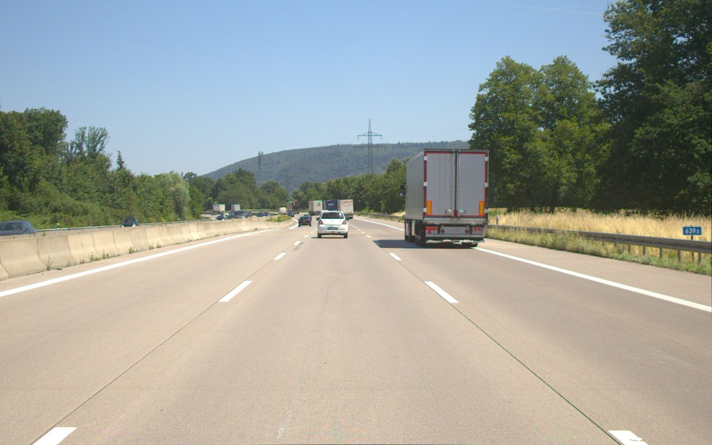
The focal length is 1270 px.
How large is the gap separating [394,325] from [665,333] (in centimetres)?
342

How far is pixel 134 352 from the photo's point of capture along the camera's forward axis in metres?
13.4

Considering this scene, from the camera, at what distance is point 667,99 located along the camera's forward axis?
206 feet

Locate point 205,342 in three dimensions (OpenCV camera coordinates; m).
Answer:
(-1.69, 1.41, 14.47)

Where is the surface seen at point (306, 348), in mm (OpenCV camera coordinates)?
(-519, 1418, 13959)

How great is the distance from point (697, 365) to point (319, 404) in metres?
4.61

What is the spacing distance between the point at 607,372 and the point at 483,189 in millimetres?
37872

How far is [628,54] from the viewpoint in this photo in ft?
217

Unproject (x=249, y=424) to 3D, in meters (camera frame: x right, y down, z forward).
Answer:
(-0.73, 1.45, 8.97)

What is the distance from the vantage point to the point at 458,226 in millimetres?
49806

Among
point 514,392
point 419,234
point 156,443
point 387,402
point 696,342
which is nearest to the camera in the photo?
point 156,443

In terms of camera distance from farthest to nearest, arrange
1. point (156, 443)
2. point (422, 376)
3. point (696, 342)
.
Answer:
point (696, 342) → point (422, 376) → point (156, 443)

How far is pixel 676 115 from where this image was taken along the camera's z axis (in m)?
61.0

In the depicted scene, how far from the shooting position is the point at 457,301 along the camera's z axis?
2099 cm

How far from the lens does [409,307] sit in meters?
19.7

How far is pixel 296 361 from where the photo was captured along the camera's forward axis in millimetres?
12629

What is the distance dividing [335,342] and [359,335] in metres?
0.83

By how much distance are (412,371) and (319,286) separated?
12837mm

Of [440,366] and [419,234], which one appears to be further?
[419,234]

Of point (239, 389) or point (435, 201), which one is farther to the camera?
point (435, 201)

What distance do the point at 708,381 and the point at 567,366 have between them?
1.46 meters

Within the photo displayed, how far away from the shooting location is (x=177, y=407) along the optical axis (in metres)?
9.73

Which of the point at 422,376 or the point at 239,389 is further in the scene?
the point at 422,376
